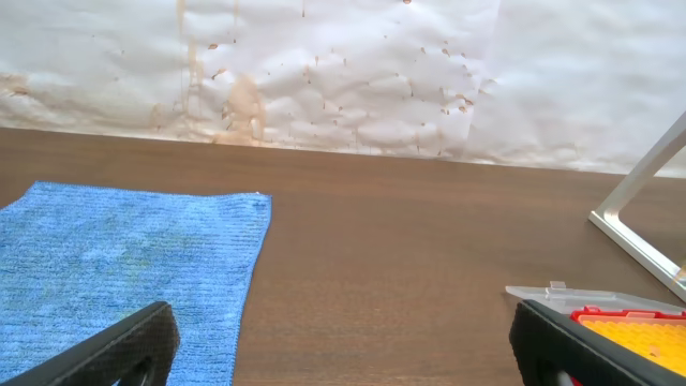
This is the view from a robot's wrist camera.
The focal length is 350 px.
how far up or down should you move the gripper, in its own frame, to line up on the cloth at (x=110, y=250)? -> down 0.132 m
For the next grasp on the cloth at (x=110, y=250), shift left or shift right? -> left
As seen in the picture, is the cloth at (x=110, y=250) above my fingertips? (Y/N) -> Y
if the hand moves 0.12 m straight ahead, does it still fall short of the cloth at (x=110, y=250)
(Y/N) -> Y
